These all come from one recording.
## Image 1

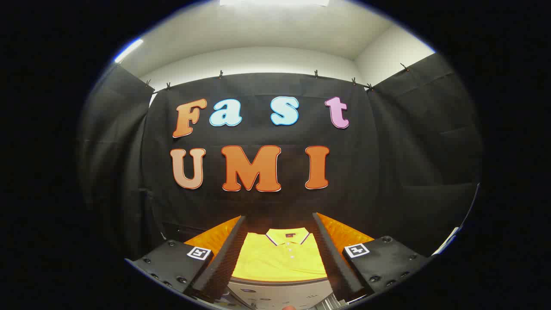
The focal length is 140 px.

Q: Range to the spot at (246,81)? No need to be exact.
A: 87 cm
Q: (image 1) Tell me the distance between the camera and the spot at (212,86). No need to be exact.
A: 84 cm
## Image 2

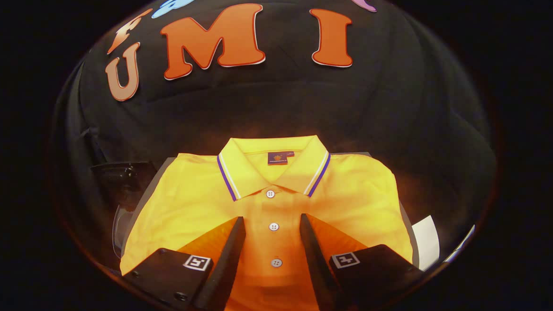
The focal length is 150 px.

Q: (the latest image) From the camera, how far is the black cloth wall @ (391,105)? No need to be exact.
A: 52 cm
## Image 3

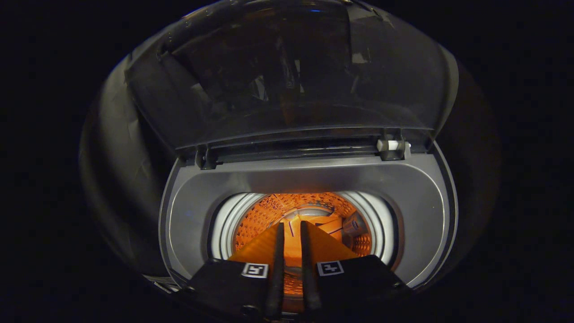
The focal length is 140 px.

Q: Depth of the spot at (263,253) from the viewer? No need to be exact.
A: 8 cm
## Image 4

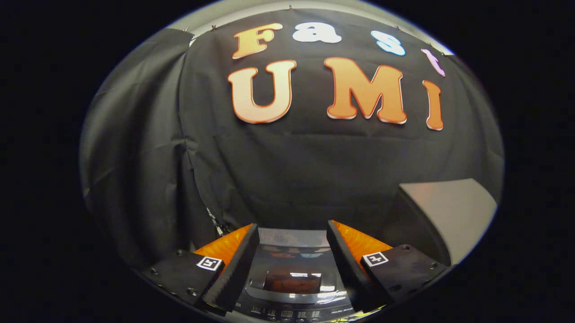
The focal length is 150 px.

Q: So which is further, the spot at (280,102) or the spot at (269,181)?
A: the spot at (269,181)
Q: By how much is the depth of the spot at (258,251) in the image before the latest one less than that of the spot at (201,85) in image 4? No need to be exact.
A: 44 cm
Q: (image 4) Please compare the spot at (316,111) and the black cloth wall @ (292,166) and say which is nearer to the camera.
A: the spot at (316,111)
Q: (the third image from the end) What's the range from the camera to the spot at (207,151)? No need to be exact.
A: 69 cm
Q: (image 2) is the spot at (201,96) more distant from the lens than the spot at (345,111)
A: no
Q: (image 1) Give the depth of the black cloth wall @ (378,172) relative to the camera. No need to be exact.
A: 89 cm
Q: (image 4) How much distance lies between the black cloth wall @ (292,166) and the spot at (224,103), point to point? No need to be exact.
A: 48 cm
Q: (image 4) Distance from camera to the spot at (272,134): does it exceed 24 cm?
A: yes
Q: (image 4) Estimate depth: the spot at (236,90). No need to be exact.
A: 54 cm
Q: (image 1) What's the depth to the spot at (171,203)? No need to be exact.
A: 78 cm
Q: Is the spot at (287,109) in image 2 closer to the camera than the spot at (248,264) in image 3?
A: no
